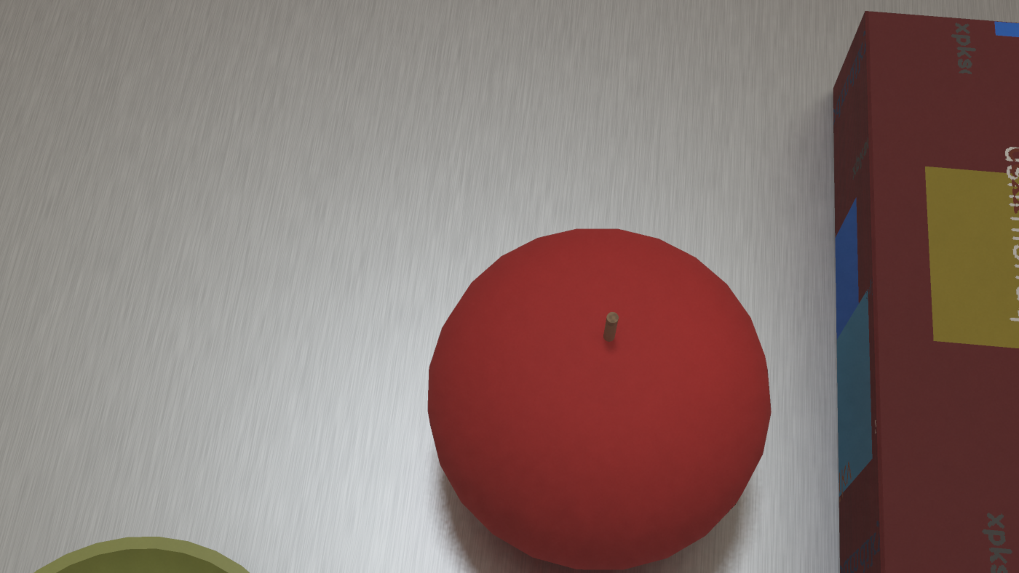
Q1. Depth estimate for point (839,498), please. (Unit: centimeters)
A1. 33.9cm

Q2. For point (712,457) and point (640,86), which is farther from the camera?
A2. point (640,86)

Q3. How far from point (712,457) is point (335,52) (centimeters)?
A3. 19.2cm

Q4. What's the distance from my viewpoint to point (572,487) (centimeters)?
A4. 27.5cm

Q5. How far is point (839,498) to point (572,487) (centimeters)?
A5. 9.8cm

